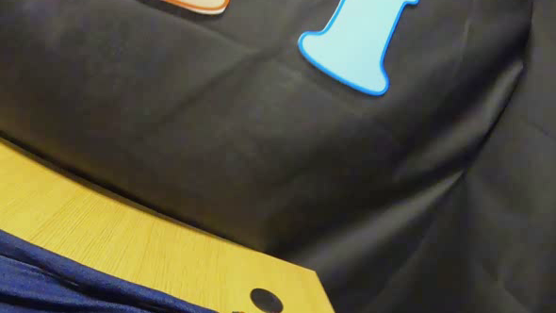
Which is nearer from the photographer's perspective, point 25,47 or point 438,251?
point 25,47

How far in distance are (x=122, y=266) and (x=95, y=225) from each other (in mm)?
80

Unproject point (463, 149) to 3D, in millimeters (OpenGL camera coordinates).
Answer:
(473, 32, -659)

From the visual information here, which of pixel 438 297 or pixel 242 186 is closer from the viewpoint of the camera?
pixel 242 186

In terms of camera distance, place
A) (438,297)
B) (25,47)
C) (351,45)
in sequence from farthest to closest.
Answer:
(438,297) → (351,45) → (25,47)

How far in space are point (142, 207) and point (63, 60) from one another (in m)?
0.292

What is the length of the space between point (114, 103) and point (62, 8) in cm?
19.6

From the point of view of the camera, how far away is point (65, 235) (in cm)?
26.8

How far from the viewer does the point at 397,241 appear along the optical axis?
68.5 centimetres

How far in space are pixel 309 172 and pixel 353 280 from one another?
38.9cm

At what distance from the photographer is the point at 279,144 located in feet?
1.569

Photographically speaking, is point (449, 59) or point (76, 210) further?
point (449, 59)

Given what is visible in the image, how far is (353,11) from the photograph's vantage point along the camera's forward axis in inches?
17.74

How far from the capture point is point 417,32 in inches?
19.87

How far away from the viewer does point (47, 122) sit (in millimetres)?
356

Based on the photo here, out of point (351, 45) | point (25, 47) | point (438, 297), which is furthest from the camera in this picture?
point (438, 297)

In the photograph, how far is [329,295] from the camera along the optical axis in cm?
67.9

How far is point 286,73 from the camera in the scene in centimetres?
44.2

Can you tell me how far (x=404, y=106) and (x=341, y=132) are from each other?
15.4cm

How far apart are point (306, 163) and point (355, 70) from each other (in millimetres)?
199

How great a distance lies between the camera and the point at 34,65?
0.320 meters

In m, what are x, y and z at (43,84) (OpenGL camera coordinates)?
(-0.337, 0.134, -0.335)

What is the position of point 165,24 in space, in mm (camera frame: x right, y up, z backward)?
(-148, 215, -366)
